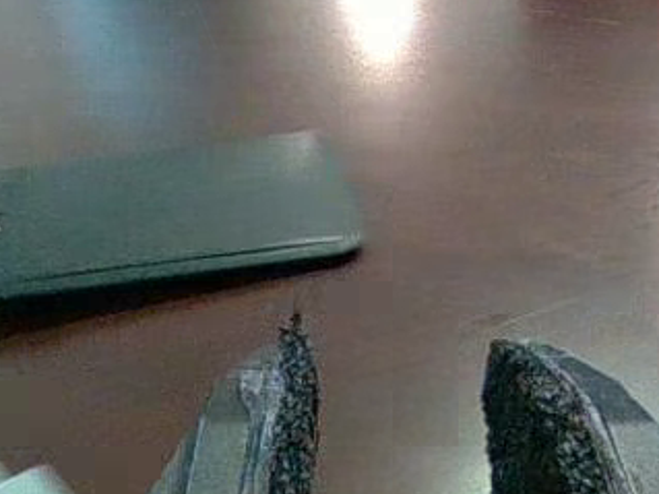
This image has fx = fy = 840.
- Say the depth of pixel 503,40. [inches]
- 11.8 inches.
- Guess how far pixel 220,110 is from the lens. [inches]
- 11.1 inches.
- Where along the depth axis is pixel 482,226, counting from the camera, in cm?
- 21.5 centimeters.
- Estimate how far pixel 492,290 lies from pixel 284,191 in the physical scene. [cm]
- 6.7 centimeters.
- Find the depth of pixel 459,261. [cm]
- 20.5 centimeters.
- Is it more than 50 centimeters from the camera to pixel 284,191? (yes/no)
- No.
